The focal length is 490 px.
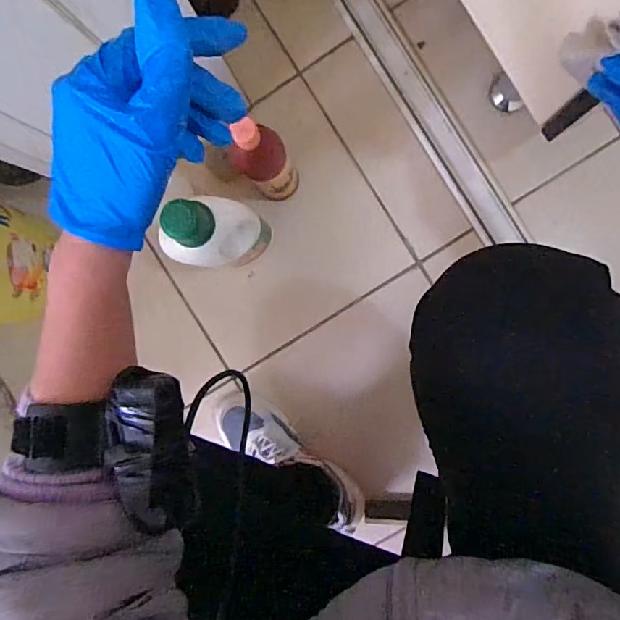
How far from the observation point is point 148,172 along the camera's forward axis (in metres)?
0.26

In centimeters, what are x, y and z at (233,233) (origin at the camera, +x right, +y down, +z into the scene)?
(-9.2, -9.2, 59.4)

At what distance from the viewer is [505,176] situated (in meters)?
0.73

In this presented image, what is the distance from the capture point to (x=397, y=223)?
74.4cm

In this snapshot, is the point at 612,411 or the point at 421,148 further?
the point at 421,148

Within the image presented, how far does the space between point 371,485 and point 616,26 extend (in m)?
0.64

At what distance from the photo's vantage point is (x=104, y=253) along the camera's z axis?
11.03 inches

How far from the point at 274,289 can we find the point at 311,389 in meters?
0.17

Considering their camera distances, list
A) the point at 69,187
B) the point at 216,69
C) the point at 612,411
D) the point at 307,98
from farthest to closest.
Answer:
the point at 307,98
the point at 216,69
the point at 612,411
the point at 69,187

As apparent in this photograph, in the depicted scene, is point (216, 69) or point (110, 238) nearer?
point (110, 238)

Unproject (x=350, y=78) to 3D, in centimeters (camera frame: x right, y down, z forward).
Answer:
(6.2, -34.8, 74.7)

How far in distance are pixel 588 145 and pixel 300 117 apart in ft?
1.38

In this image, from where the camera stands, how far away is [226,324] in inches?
31.02

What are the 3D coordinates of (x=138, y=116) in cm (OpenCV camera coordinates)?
(-8.3, -9.4, 24.3)

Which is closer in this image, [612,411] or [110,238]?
[110,238]

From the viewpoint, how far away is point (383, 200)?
0.74 metres

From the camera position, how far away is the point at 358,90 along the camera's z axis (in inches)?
29.30

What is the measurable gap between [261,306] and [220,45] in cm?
53.6

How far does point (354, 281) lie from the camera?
2.532 ft

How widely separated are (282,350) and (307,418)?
0.377 feet

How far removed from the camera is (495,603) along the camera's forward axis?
0.25 meters

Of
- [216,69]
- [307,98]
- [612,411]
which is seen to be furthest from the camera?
[307,98]

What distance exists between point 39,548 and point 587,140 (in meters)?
0.79
